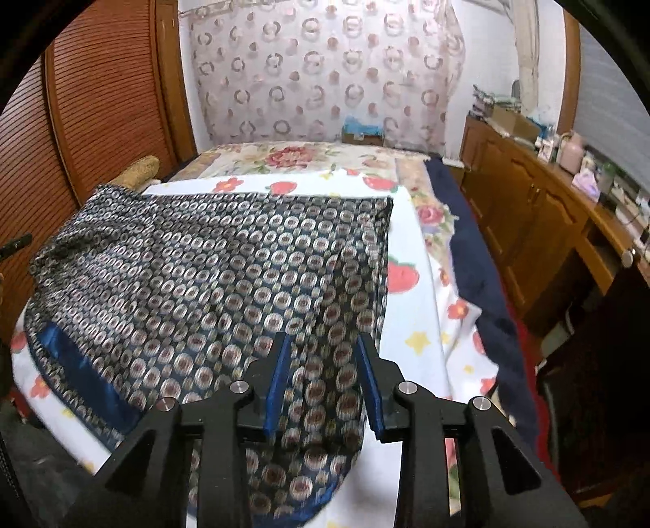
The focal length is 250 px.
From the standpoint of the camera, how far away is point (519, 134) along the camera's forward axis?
957 mm

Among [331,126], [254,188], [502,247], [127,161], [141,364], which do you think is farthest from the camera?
[331,126]

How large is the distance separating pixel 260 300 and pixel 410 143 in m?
2.001

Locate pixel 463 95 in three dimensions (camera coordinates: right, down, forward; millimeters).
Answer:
(1060, -1394, 1357)

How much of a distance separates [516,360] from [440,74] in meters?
1.941

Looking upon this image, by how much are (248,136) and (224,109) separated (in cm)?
35.6

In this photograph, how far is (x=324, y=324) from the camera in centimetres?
17.2

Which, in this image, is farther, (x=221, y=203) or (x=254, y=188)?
(x=254, y=188)

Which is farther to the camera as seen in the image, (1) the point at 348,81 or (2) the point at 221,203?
(1) the point at 348,81

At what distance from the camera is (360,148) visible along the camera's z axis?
123.5 centimetres

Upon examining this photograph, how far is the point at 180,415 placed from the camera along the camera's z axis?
6.0 cm

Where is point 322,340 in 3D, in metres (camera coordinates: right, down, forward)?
(-0.003, 0.043, 0.163)

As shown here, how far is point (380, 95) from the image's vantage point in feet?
4.974

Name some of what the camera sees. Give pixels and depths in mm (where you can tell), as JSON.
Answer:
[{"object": "white fruit-print sheet", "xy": [414, 325], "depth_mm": 177}, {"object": "plain blue lining strip", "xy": [77, 374]}]

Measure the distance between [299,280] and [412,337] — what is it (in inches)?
3.94

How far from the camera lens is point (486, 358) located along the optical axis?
1.287 feet

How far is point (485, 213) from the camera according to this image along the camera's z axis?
1.380 metres

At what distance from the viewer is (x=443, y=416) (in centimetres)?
6.5
